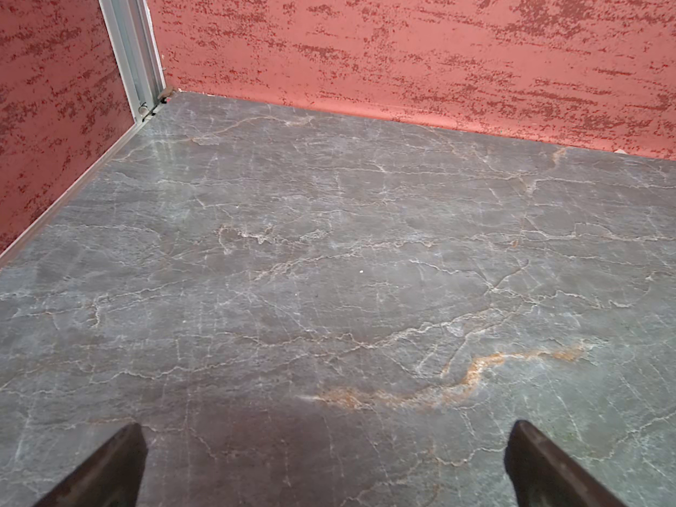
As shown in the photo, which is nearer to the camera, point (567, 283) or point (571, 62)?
point (567, 283)

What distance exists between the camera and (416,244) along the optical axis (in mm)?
280

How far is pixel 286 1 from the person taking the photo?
0.368 metres

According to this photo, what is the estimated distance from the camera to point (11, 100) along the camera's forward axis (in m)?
0.285

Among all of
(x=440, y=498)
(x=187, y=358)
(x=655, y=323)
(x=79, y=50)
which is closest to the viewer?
(x=440, y=498)

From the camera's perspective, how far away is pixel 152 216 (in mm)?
277

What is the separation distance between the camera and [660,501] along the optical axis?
0.592ft

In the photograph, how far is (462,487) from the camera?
0.585 ft

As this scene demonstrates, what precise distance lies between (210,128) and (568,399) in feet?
1.175

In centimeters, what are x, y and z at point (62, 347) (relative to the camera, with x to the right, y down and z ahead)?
(-15.5, 4.9, 20.3)

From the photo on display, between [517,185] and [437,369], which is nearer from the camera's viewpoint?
[437,369]

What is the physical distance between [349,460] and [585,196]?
0.306 meters

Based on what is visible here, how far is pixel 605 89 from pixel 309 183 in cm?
33.2

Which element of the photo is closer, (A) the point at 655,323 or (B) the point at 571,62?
(A) the point at 655,323

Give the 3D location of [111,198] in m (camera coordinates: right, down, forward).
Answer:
(-0.182, -0.042, 0.286)

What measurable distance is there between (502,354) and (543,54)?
1.014 feet

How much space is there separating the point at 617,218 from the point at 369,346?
0.255m

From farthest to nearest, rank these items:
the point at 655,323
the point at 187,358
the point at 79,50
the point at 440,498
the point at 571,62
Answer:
1. the point at 571,62
2. the point at 79,50
3. the point at 655,323
4. the point at 187,358
5. the point at 440,498

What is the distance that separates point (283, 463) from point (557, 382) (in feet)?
0.513

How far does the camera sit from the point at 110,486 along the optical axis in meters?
0.081

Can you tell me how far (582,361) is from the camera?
22.6cm

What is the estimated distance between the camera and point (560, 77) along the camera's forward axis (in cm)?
38.7

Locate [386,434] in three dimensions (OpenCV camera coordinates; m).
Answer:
(0.024, 0.085, 0.190)
